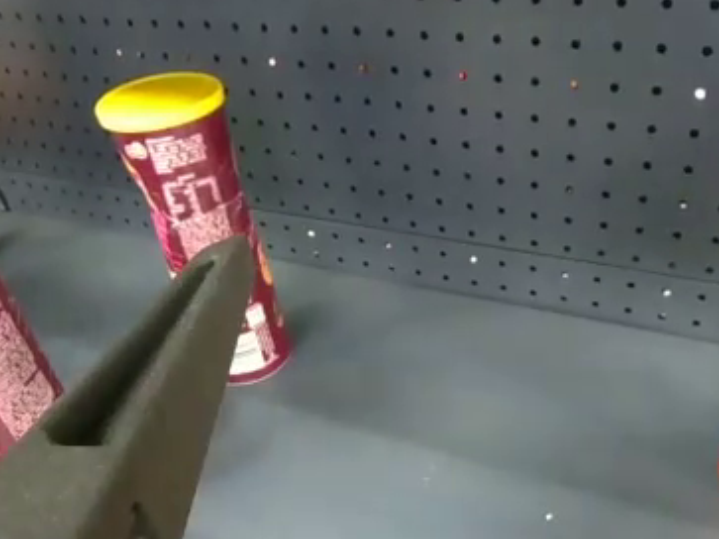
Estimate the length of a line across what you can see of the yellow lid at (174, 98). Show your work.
True span ≈ 6.6 cm
Edges: (96, 116), (223, 87)
Apparent span = √((223 − 96)² + (116 − 87)²) = 130 px
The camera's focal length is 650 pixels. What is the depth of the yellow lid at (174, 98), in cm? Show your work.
Distance = focal length × true span / apparent span = 650 × 6.6 / 130 = 33.0 cm
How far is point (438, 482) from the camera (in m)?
0.377
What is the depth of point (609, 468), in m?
0.378
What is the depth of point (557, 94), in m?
0.398
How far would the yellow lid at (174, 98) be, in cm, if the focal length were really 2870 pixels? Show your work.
Distance = focal length × true span / apparent span = 2870 × 6.6 / 130 = 145.7 cm
